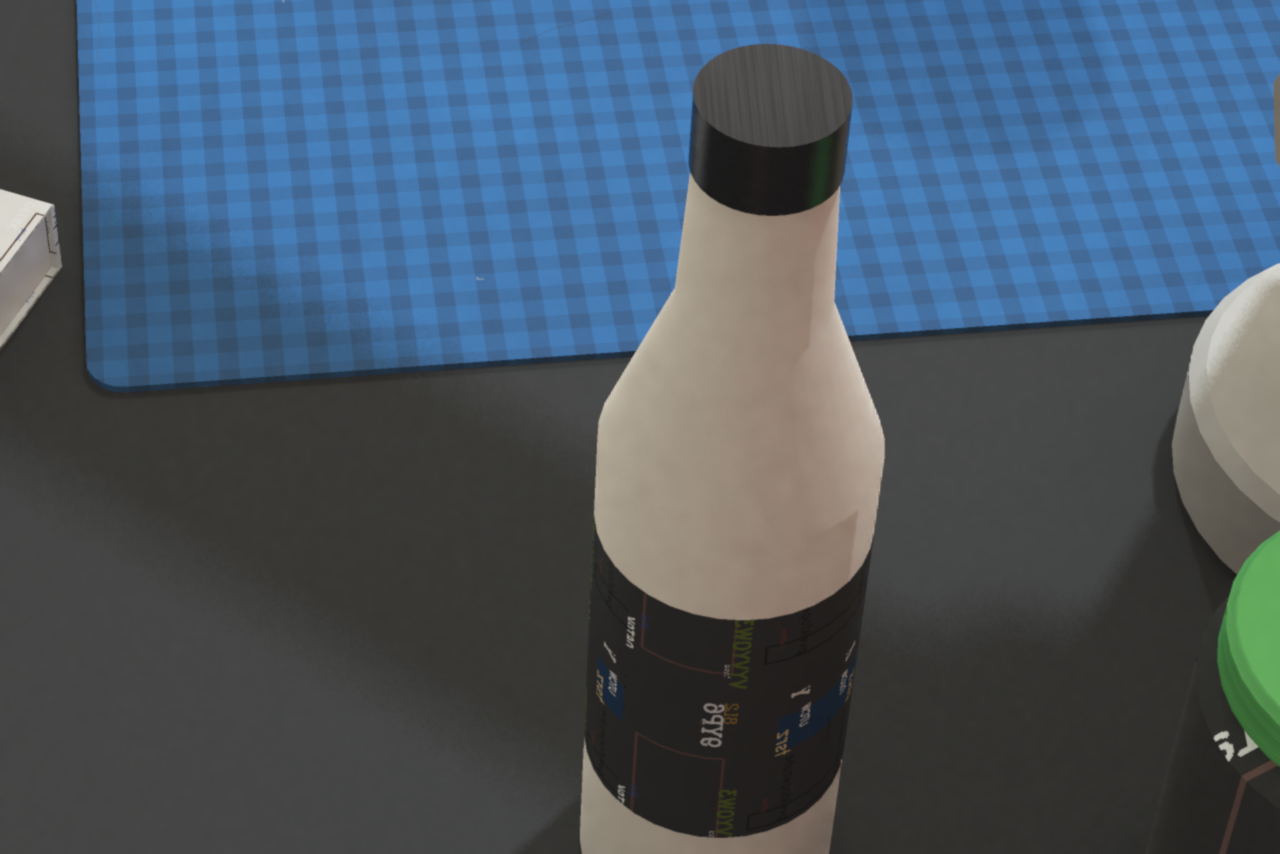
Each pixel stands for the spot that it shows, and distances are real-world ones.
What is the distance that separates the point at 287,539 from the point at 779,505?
8.65 inches

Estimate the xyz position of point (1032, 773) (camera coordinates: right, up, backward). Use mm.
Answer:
(96, -85, -769)

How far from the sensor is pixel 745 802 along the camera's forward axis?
69.4cm

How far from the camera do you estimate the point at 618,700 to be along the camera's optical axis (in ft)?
2.247

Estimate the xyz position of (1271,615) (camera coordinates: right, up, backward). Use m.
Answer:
(0.133, -0.040, -0.658)

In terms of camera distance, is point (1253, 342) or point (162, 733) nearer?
point (162, 733)

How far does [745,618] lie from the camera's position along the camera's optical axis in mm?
648

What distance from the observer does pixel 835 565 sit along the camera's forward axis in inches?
25.50

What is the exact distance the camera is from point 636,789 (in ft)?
2.295

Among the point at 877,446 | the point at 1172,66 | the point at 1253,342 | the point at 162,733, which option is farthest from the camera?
the point at 1172,66

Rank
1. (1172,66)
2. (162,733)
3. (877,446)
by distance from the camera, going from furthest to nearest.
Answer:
(1172,66) → (162,733) → (877,446)

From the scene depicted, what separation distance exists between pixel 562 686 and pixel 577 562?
4.2 centimetres

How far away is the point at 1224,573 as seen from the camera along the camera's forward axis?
2.683 ft

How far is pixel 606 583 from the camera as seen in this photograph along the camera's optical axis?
66.6 centimetres

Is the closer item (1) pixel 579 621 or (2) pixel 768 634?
(2) pixel 768 634

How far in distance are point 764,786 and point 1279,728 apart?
11.6 centimetres

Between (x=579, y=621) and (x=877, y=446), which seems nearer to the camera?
(x=877, y=446)

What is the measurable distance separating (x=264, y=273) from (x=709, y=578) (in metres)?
0.277

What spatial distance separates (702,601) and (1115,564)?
0.205 metres

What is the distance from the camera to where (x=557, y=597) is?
0.803 m

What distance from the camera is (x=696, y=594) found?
64.5cm

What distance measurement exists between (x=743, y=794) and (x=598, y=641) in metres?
0.048

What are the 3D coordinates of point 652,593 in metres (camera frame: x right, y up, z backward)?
(0.003, -0.035, -0.651)
